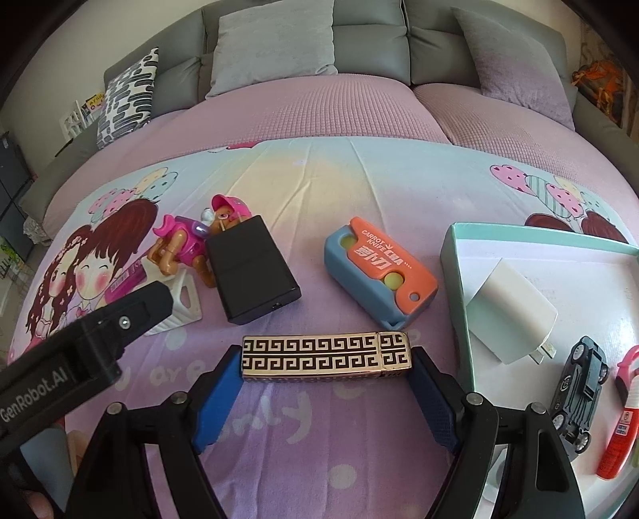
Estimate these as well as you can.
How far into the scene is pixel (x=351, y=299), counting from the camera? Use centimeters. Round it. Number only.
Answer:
15
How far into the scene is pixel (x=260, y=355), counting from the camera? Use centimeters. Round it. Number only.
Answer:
11
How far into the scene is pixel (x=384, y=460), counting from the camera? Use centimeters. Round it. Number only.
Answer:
9
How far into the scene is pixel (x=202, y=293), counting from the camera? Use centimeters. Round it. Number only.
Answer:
16
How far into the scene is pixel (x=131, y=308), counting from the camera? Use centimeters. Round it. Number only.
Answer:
8
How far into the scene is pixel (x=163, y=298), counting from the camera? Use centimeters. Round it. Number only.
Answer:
10
